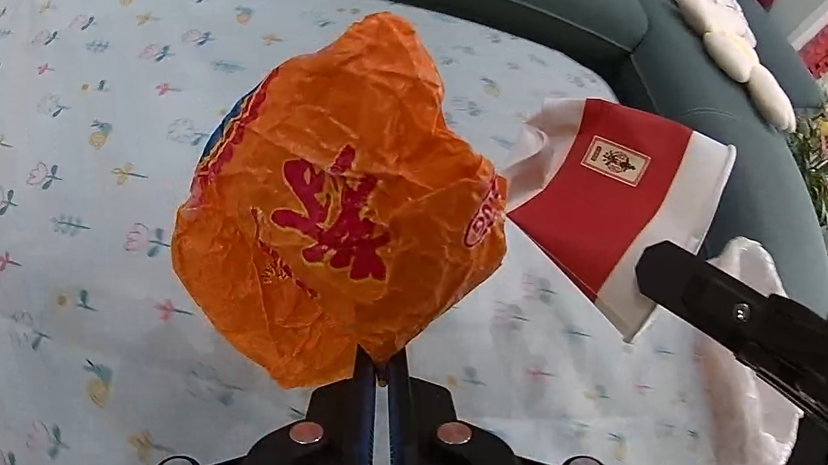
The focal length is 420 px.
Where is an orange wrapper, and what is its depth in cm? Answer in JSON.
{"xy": [335, 220], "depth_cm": 9.5}
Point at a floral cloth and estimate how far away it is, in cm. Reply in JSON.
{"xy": [53, 111], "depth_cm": 19.1}
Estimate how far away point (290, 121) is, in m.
0.094
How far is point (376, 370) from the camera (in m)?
0.108
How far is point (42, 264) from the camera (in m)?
0.160
